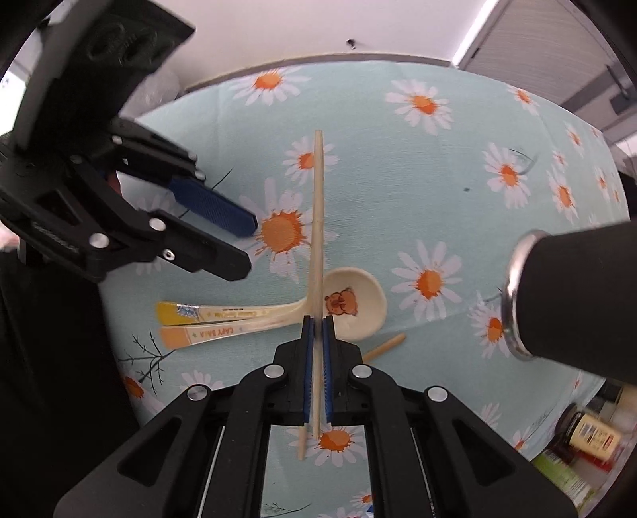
From where the picture was taken, the point at column 145, row 137 is about 4.5 inches away.
The camera is separated from the point at column 493, row 228 by 6.1 inches.
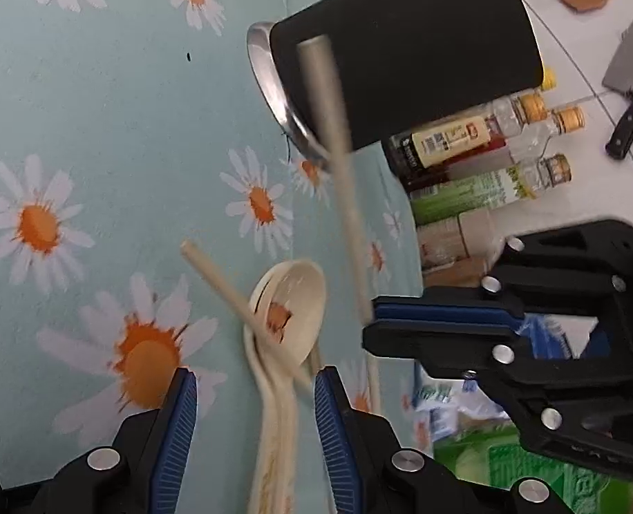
From where the picture was taken, the point at column 401, row 352 is about 5.9 inches away.
The camera is separated from the point at column 213, row 318 by 5.9 inches.
